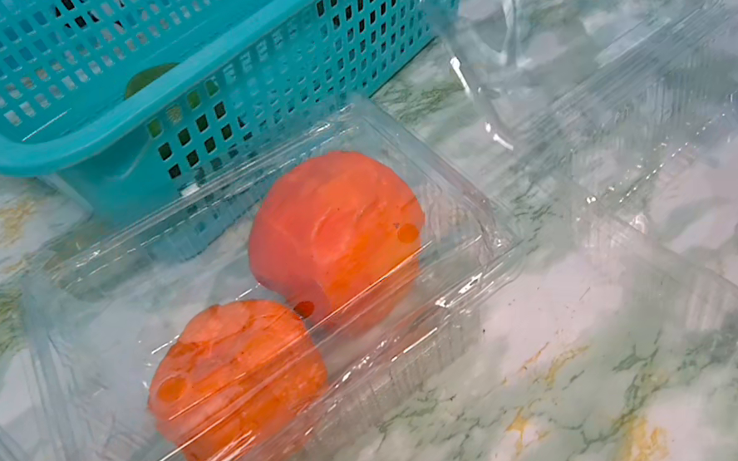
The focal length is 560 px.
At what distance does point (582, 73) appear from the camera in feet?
1.224

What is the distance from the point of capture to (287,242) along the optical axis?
23.9 centimetres

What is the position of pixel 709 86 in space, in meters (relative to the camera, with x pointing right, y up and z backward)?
(0.221, 0.087, -0.336)

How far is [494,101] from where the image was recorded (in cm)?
37.1

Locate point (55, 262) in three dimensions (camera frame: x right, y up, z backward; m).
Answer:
(-0.177, -0.018, -0.352)

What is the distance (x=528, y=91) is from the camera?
0.371 metres

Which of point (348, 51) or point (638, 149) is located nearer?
point (638, 149)

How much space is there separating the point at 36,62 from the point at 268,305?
11.85 inches

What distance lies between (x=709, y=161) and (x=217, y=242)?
0.285 m

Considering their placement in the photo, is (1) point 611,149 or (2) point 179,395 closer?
(2) point 179,395

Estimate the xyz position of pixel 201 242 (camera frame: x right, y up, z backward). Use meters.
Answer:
(-0.089, -0.006, -0.326)

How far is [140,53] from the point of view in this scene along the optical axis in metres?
0.478

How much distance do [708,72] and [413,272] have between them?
9.96 inches

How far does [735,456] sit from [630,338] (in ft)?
0.196

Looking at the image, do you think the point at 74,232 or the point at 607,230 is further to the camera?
the point at 74,232

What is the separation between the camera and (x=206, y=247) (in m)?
0.332

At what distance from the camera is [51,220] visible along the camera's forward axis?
1.237 ft

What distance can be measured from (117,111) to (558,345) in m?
0.207

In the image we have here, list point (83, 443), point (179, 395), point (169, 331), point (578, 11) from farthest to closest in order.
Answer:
point (578, 11), point (169, 331), point (83, 443), point (179, 395)

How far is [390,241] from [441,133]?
14.3cm

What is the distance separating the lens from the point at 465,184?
0.318 metres

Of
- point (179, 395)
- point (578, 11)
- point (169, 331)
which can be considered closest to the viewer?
point (179, 395)

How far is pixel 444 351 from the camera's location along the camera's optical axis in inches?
10.03
